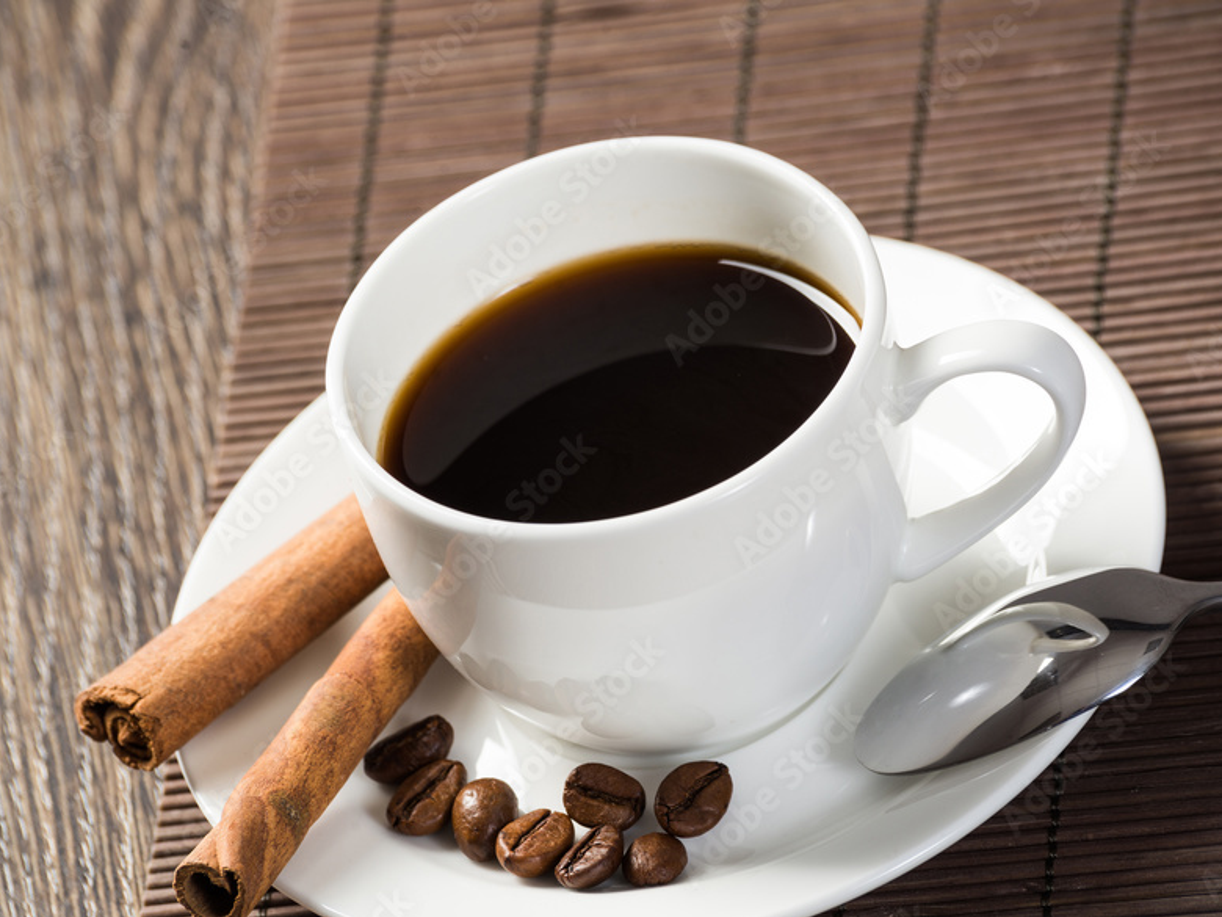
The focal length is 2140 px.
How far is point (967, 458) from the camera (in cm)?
37.2
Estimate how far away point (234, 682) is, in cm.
35.1
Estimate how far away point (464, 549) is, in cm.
30.9
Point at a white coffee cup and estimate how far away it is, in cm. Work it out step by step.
Pixel: (696, 558)
Edges: (332, 351), (965, 546)
Size in the image = √((965 − 332)² + (546 − 351)²) = 662 px
True size ≈ 10.0 cm
Distance = focal length × true size / size in the image = 2140 × 10.0 / 662 = 32.3 cm
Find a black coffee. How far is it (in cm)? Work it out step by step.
Pixel: (613, 386)
Edges: (383, 452), (838, 325)
Size in the image = √((838 − 383)² + (452 − 325)²) = 472 px
True size ≈ 7.8 cm
Distance = focal length × true size / size in the image = 2140 × 7.8 / 472 = 35.4 cm
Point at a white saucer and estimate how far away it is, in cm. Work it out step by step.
Pixel: (779, 773)
Edges: (278, 883), (1163, 499)
Size in the image = √((1163 − 278)² + (883 − 499)²) = 965 px
True size ≈ 15.5 cm
Distance = focal length × true size / size in the image = 2140 × 15.5 / 965 = 34.4 cm
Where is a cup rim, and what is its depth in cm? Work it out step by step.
Pixel: (658, 511)
Edges: (339, 436), (879, 271)
Size in the image = √((879 − 339)² + (436 − 271)²) = 565 px
True size ≈ 8.3 cm
Distance = focal length × true size / size in the image = 2140 × 8.3 / 565 = 31.4 cm
